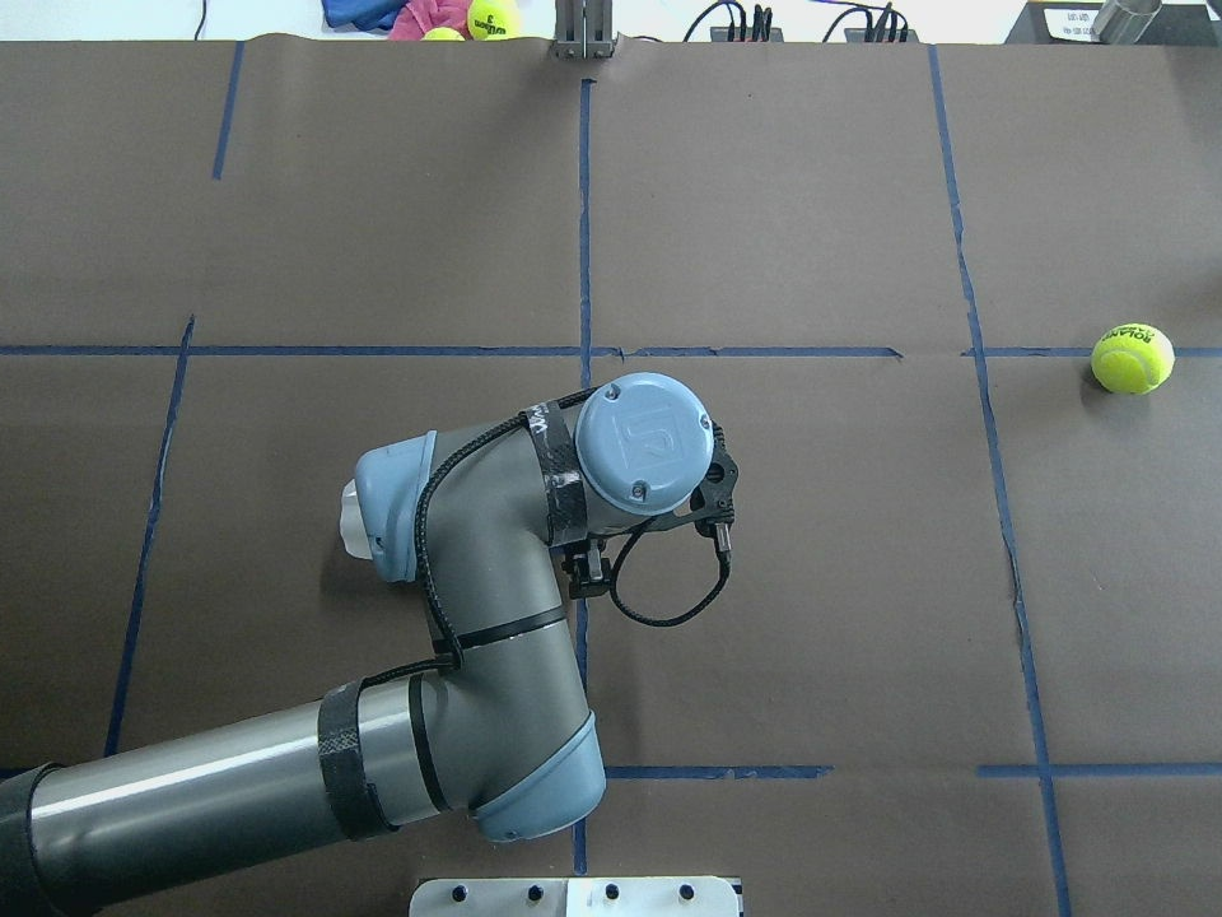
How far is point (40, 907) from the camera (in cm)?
44.7
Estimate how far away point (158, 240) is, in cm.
93.7
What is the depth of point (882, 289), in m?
0.927
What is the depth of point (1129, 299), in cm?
92.5
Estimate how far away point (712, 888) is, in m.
0.714
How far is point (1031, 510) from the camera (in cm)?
84.2
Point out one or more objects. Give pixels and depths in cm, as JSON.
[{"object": "Roland Garros tennis ball", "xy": [1128, 358], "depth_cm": 83.6}, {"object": "spare yellow tennis ball", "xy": [488, 19], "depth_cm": 112.3}, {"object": "pink cloth", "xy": [419, 17], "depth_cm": 115.8}, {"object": "blue cloth", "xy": [341, 15], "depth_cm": 117.6}]
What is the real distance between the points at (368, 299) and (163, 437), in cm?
23.9
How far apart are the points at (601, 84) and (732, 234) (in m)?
0.248
